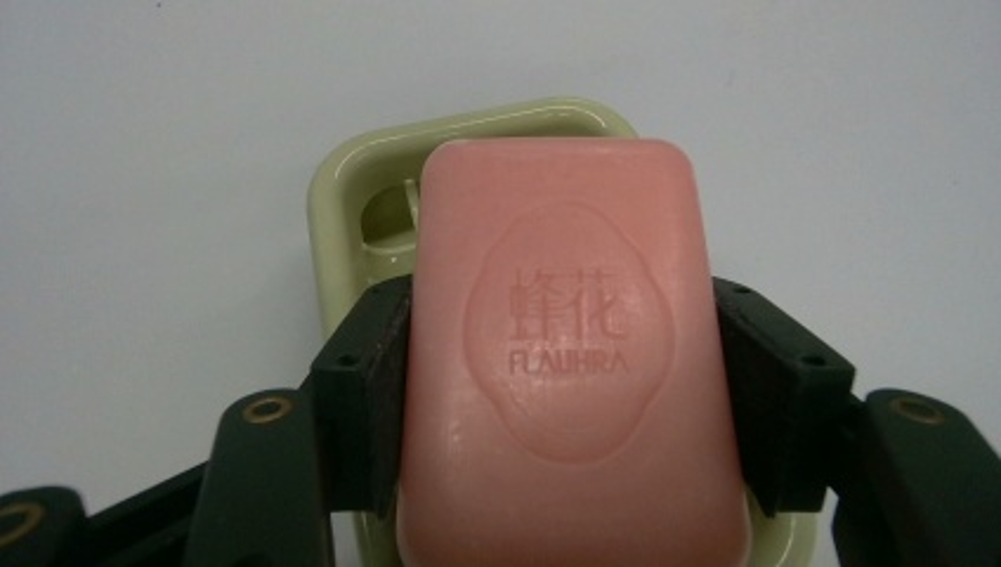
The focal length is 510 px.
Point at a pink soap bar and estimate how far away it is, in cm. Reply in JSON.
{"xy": [572, 468], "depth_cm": 6.5}
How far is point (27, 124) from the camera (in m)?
0.17
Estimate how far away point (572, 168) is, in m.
0.08
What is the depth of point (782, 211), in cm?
16.3
